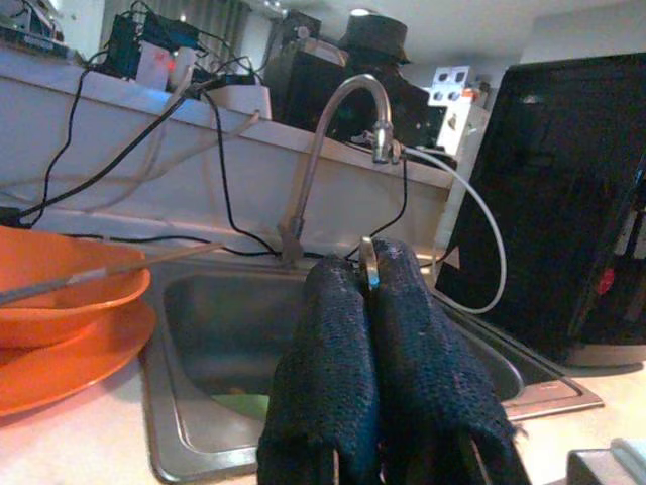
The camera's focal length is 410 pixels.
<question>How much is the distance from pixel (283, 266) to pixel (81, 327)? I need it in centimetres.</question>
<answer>39.5 centimetres</answer>
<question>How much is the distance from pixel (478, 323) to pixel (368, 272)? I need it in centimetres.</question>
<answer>69.0 centimetres</answer>
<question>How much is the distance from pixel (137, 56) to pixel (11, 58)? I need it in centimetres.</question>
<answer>15.9 centimetres</answer>
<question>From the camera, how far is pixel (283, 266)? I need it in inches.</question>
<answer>28.3 inches</answer>
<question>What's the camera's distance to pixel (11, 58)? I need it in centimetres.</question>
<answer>49.0 centimetres</answer>
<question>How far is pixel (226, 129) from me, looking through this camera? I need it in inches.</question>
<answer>24.6 inches</answer>
